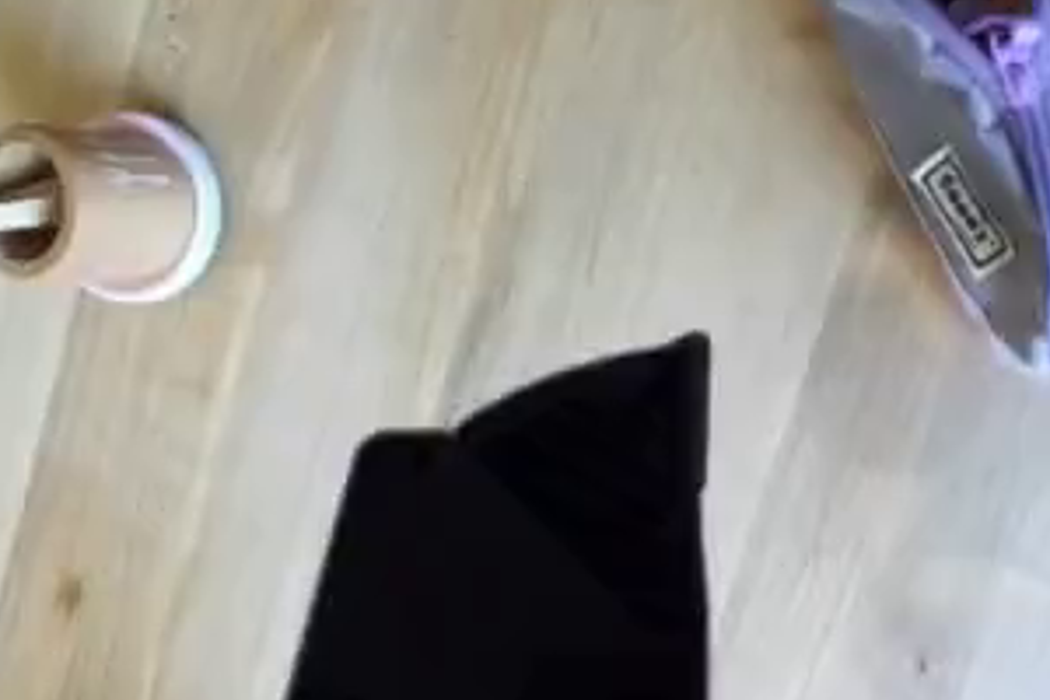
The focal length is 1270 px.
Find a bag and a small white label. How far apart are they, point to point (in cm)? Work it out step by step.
Bag: at (1016, 103), depth ≈ 35.3 cm
Small white label: at (985, 246), depth ≈ 37.9 cm
Offset across the image ≈ 3.9 cm
Depth offset = 37.9 − 35.3 = 2.6 cm
Total distance = √(offset across the image² + depth offset²) = √(3.9² + 2.6²) = 4.7 cm
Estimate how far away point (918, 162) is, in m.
0.39
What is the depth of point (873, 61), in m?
0.39
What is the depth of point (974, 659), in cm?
45.1
